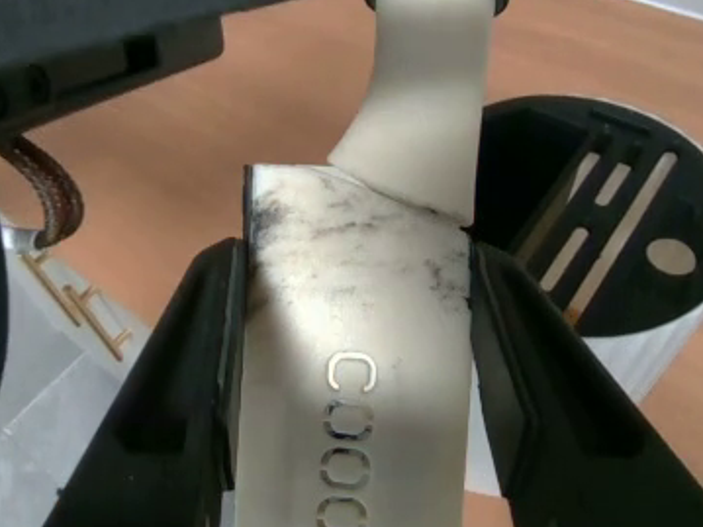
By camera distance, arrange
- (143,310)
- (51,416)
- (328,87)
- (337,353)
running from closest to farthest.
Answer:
1. (337,353)
2. (143,310)
3. (328,87)
4. (51,416)

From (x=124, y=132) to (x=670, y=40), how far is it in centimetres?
57.6

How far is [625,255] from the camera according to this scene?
27.2 cm

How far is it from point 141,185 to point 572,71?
1.470 feet

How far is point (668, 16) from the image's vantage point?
2.207 ft

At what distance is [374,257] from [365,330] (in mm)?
15

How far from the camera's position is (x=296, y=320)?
0.124m

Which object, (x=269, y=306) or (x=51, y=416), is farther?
(x=51, y=416)

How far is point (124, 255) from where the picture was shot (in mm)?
557

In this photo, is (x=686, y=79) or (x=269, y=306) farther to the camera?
(x=686, y=79)

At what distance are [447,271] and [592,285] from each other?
0.161 metres

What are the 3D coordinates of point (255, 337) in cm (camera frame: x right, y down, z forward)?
(-1.9, 1.4, 12.2)

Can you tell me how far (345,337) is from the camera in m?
0.123

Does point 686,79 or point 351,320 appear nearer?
point 351,320

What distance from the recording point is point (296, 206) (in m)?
0.129

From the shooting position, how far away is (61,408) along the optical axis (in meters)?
1.287

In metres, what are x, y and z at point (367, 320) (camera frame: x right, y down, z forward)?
(0.003, 0.011, 0.124)

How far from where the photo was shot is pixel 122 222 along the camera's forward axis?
583mm

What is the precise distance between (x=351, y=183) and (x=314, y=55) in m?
0.633

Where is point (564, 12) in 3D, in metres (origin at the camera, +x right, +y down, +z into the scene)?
(0.235, -0.278, 0.726)

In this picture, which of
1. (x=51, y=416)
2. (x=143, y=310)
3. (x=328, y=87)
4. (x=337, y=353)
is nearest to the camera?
(x=337, y=353)

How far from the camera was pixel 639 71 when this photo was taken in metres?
0.654
